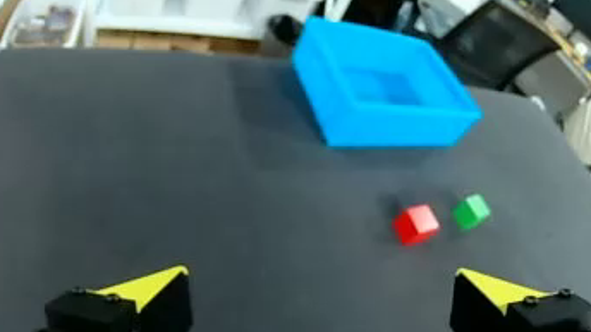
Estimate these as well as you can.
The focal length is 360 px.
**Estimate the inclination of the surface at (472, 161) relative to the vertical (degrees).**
90

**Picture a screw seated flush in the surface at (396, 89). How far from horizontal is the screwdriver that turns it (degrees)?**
87

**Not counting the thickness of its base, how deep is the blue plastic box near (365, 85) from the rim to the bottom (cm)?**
7

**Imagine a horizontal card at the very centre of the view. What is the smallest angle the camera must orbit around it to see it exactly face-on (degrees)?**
44

